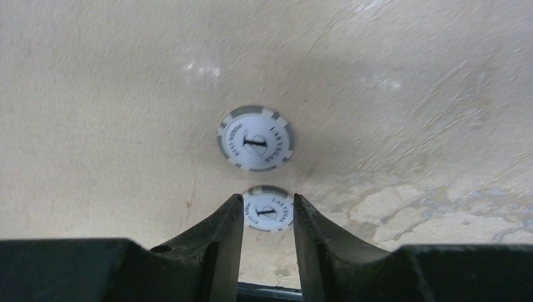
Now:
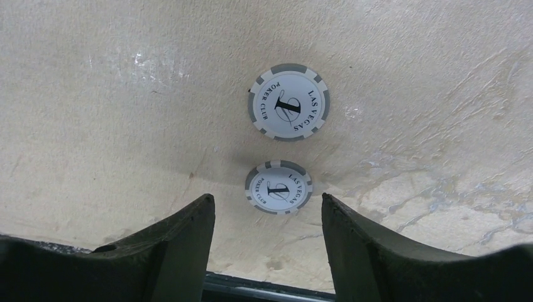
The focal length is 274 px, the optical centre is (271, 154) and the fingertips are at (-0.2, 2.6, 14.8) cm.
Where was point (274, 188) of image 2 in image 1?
[261, 210]
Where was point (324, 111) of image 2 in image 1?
[290, 143]
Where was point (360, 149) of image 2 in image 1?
[336, 170]
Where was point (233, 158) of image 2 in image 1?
[220, 188]
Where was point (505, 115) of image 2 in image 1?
[484, 124]
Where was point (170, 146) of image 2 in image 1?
[164, 183]
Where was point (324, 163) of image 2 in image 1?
[303, 185]
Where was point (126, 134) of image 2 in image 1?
[127, 177]
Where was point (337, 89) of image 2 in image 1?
[297, 121]
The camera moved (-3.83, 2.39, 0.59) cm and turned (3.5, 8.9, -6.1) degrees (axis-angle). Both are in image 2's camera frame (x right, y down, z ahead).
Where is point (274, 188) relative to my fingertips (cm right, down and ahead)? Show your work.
In image 1: (261, 210)
Lens distortion: small
With the camera's turn undone = (261, 210) rotated by (-3.5, -8.9, 6.1) degrees = (210, 225)
Parallax in x = 210 - 274 = -64 px
Pixels from centre = 210 - 271 = -61 px
Depth = (focal length * move right - pixels from centre * move ahead) / parallax = (274 * (-3.83) - (-61) * 0.59) / (-64) = (-1049.42 - (-35.99)) / (-64) = -1013.43 / (-64) = 15.8 cm
Right of the camera = (x - centre x) * depth / focal length = (274 - 271) * 15.8 / 274 = 0.2 cm
Down from the camera = (y - centre y) * depth / focal length = (188 - 154) * 15.8 / 274 = 2.0 cm
From the fingertips = (right, down, depth) - fingertips = (0.2, 2.0, 15.8) - (-0.2, 2.6, 14.8) = (0.4, -0.6, 1.0) cm
Between the fingers? maybe
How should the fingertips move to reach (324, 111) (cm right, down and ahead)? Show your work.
In image 1: (290, 143)
Lens distortion: small
With the camera's turn undone = (290, 143) rotated by (-3.5, -8.9, 6.1) degrees = (248, 160)
Parallax in x = 248 - 324 = -76 px
Pixels from centre = 248 - 271 = -23 px
Depth = (focal length * move right - pixels from centre * move ahead) / parallax = (274 * (-3.83) - (-23) * 0.59) / (-76) = (-1049.42 - (-13.57)) / (-76) = -1035.85 / (-76) = 13.6 cm
Right of the camera = (x - centre x) * depth / focal length = (324 - 271) * 13.6 / 274 = 2.6 cm
Down from the camera = (y - centre y) * depth / focal length = (111 - 154) * 13.6 / 274 = -2.1 cm
From the fingertips = (right, down, depth) - fingertips = (2.6, -2.1, 13.6) - (-0.2, 2.6, 14.8) = (2.8, -4.7, -1.2) cm
Between the fingers? no
